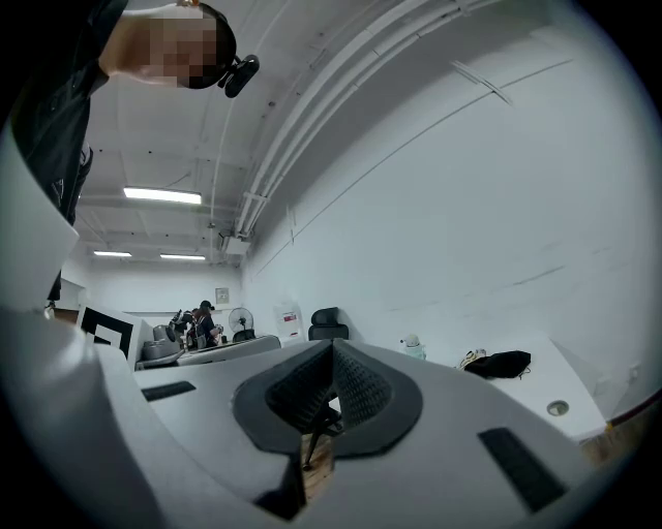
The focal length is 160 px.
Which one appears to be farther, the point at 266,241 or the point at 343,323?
the point at 266,241

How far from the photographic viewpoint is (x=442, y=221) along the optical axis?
2.560ft

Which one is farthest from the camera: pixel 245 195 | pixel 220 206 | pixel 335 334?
pixel 220 206

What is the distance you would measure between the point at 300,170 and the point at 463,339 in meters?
2.646

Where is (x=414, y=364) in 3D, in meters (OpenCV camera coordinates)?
(0.044, 0.054, 0.069)

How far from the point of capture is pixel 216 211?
3015 millimetres

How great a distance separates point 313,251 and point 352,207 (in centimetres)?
68.3

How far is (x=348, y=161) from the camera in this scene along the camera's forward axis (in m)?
1.389

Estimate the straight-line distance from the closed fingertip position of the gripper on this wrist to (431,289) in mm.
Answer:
936

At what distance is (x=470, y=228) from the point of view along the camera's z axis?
662 mm

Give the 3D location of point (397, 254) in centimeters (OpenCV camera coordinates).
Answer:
(44.5, -5.8, 100.2)

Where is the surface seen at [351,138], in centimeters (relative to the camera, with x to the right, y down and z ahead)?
(20.2, -128.9, 135.6)

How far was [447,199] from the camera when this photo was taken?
2.458ft

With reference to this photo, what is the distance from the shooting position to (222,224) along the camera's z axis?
328.9cm

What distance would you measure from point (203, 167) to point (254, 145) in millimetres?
1042

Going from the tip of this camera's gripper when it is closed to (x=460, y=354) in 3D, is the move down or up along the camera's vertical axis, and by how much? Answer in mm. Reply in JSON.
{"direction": "down", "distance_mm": 454}

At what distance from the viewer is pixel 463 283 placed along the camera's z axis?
2.243ft

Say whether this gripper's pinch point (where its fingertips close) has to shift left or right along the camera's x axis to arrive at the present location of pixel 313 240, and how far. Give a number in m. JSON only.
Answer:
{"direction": "left", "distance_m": 0.196}

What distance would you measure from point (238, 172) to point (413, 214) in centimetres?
304.1

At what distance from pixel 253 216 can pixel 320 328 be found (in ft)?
7.051

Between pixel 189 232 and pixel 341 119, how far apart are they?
14.831ft

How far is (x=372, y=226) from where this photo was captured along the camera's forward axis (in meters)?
1.164

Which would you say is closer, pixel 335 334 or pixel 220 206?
pixel 335 334

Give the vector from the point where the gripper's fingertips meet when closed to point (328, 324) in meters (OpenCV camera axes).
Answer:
(-0.022, 0.511, 1.261)

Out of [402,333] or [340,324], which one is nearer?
[402,333]

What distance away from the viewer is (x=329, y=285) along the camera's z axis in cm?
153.5

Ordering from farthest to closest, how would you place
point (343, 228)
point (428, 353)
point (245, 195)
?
1. point (245, 195)
2. point (343, 228)
3. point (428, 353)
